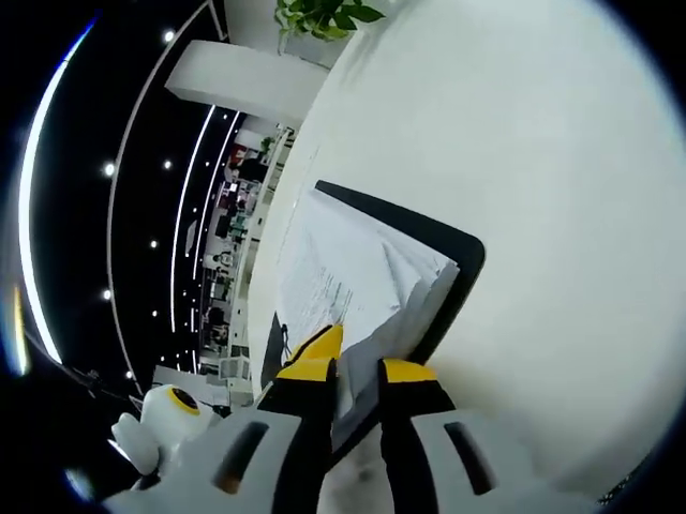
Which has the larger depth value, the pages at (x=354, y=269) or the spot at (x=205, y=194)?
the spot at (x=205, y=194)
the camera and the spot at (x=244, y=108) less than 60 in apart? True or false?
false
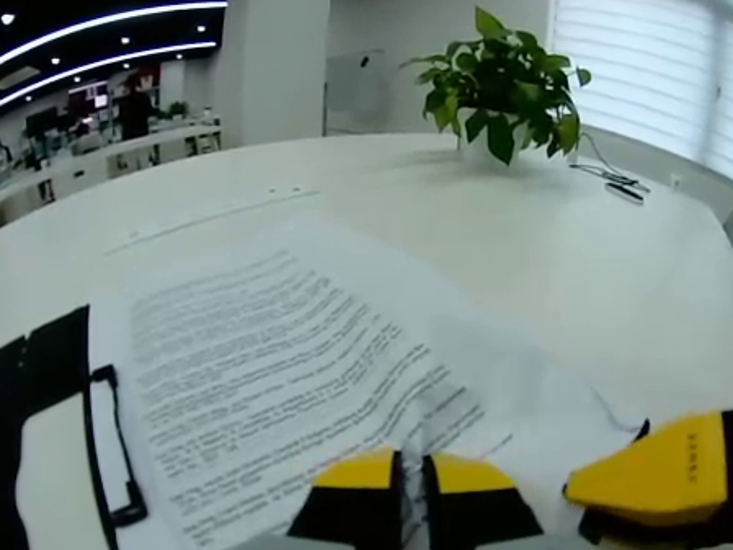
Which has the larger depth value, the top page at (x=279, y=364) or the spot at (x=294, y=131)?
the spot at (x=294, y=131)
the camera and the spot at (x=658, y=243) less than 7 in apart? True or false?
false
